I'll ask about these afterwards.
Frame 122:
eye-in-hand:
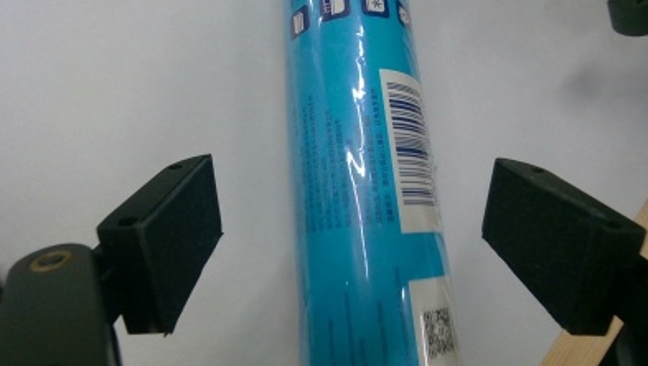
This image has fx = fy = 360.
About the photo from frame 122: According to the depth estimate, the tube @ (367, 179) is 122 millimetres from the camera.
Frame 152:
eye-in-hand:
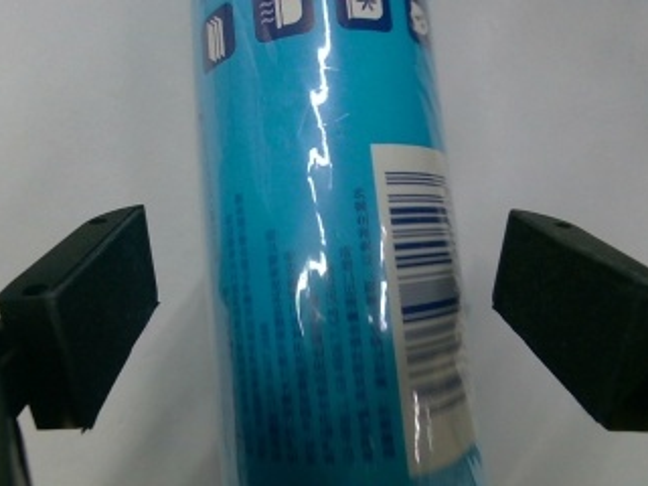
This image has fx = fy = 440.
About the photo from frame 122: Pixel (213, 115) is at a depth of 196 millimetres.
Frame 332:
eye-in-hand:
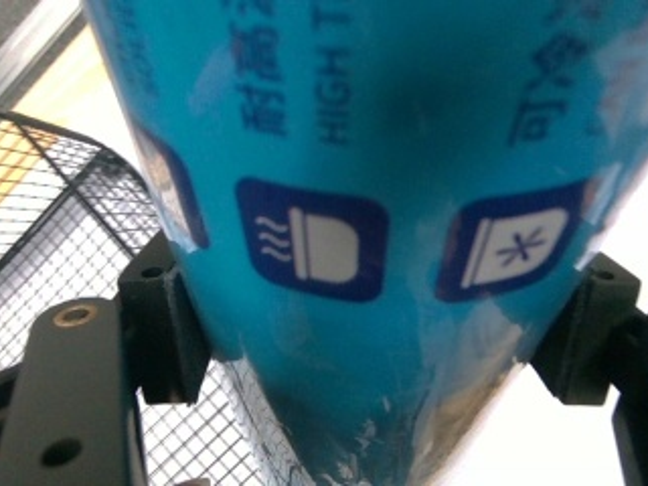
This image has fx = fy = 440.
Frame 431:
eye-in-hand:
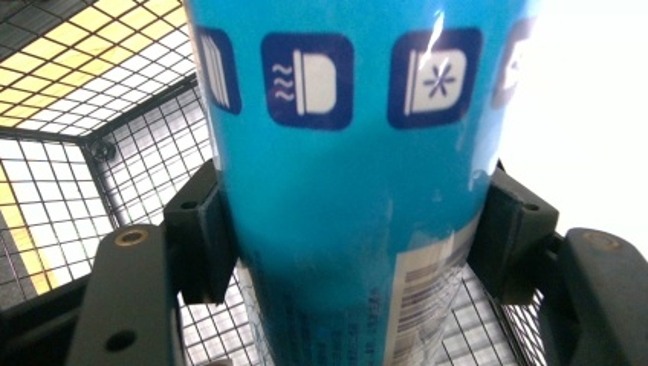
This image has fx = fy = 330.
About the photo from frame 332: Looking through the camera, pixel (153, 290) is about 76 millimetres away.
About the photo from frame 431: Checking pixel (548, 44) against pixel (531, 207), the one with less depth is pixel (531, 207).
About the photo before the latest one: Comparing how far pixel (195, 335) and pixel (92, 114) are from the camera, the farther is pixel (92, 114).
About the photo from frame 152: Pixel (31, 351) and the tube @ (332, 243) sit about 52 millimetres from each other.
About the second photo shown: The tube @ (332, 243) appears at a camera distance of 81 millimetres.
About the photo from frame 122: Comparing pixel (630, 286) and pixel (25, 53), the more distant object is pixel (25, 53).
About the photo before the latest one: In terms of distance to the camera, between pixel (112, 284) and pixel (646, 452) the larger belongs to pixel (112, 284).
